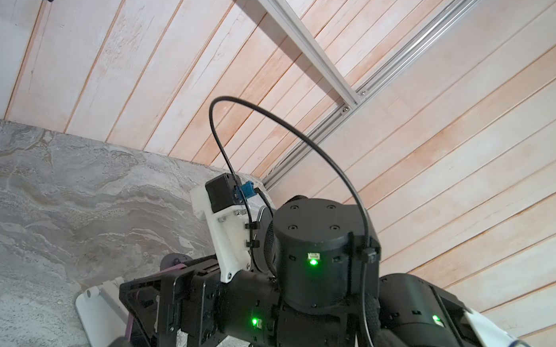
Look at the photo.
Which of the spot at [159, 160] or the spot at [485, 23] is the shorter distance from the camera? -> I'd say the spot at [159, 160].
Which of the spot at [290, 338] or the spot at [452, 151] is the shorter distance from the camera? -> I'd say the spot at [290, 338].
Which of the spot at [25, 126] or the spot at [271, 326] is the shorter distance from the camera? -> I'd say the spot at [271, 326].
distance from camera to the spot at [108, 31]? -> 38.0 cm.
